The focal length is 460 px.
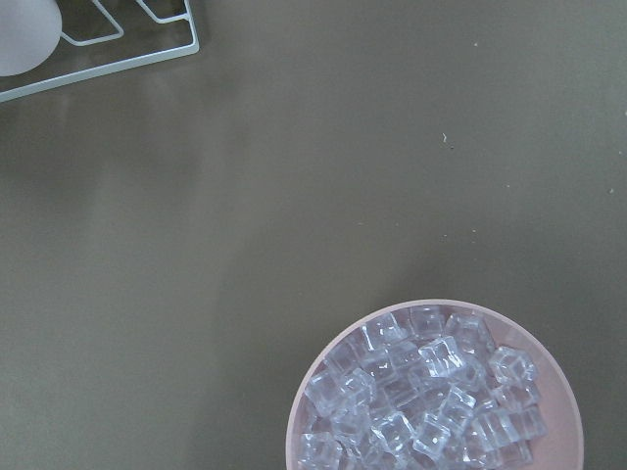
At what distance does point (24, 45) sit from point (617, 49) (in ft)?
1.542

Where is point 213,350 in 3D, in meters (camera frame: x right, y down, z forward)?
(-0.087, 0.097, 0.394)

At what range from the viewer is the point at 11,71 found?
0.998 feet

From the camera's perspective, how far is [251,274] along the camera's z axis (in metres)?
0.395

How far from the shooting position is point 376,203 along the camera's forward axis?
0.396 metres

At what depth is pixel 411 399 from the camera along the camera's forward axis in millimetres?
339

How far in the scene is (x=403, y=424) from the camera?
339 millimetres

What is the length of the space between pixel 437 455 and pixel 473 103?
29.0cm

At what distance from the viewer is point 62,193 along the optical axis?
39.1 cm

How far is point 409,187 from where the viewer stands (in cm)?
39.7

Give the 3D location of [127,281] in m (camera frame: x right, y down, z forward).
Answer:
(-0.160, 0.038, 0.393)

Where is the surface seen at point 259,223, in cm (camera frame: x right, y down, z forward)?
(-4.8, -1.2, 39.5)

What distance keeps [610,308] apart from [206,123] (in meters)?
0.390

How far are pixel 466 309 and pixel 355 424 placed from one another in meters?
0.118

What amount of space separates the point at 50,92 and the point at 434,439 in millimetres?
422

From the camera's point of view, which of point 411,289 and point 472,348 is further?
point 411,289

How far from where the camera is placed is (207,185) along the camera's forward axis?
39.4cm

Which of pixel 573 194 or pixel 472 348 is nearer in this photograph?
pixel 472 348

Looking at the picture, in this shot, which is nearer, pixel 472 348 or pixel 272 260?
pixel 472 348

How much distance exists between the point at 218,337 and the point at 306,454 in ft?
0.410

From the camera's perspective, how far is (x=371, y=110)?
0.396 m
